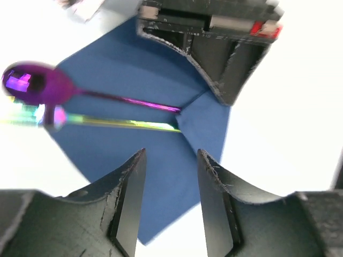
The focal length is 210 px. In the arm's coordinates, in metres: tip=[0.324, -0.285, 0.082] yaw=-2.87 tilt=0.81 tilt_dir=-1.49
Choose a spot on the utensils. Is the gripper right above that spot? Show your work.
Utensils: at (129, 101)
Going straight down, the gripper lands at: (158, 141)
Offset right in the picture ~ -0.029 m
Offset up in the picture ~ 0.041 m
Picture right, in the arm's axes = (cos(yaw), sin(yaw)) = (cos(-2.87), sin(-2.87)) = (-0.963, -0.268)
Picture up, in the arm's axes = (-sin(yaw), cos(yaw)) = (0.268, -0.963)
Move = offset right * picture right + offset up * picture up = -0.029 * (-0.963, -0.268) + 0.041 * (0.268, -0.963) = (0.039, -0.032) m
New position = tip + move = (0.324, -0.285) + (0.039, -0.032) = (0.363, -0.317) m
Length of the move = sqrt(0.039**2 + (-0.032)**2) = 0.050 m
Lined up (within 0.02 m)? 0.050 >= 0.02, so no
